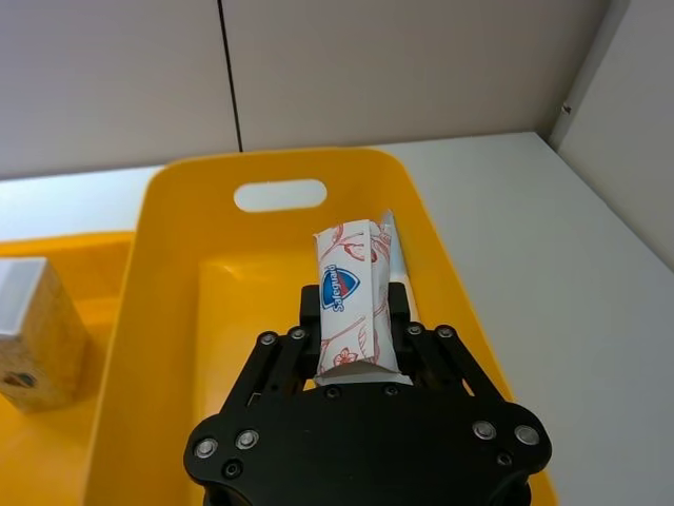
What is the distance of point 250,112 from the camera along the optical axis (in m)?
0.460

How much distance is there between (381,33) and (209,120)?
0.676ft

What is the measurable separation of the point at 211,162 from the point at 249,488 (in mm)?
252

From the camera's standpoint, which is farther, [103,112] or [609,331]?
[103,112]

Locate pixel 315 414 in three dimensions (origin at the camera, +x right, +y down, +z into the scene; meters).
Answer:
(-0.007, 0.045, 0.114)

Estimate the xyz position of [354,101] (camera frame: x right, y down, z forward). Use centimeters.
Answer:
(1.8, -17.2, 47.7)

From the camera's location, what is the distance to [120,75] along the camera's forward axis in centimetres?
39.4

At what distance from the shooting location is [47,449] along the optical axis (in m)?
0.276

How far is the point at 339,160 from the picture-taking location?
33.8cm

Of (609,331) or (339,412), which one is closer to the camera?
(339,412)

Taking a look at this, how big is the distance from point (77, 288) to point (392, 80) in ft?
1.239

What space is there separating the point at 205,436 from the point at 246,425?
11mm

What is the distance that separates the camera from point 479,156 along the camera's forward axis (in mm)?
535

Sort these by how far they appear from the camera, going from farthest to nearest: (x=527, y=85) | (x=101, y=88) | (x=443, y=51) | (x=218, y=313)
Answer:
(x=527, y=85), (x=443, y=51), (x=101, y=88), (x=218, y=313)

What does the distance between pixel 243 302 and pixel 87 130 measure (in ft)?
0.846

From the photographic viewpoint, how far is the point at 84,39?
363 millimetres

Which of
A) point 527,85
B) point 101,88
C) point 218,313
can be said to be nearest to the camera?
point 218,313

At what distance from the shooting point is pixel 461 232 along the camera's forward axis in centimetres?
44.0

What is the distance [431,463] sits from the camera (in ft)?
0.331

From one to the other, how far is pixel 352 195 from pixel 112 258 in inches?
8.08

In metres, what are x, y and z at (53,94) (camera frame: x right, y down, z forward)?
(-0.276, -0.151, 0.396)

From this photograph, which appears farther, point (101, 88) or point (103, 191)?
point (103, 191)

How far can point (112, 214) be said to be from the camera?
17.00 inches
